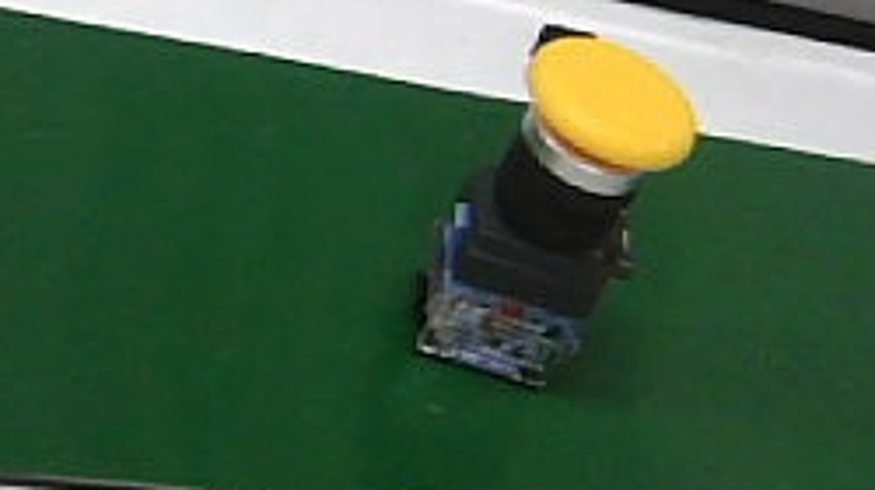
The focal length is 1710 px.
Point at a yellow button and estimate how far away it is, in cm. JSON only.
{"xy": [607, 99], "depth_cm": 35.7}
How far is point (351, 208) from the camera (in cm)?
42.1
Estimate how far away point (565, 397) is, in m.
0.40
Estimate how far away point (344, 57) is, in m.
0.60
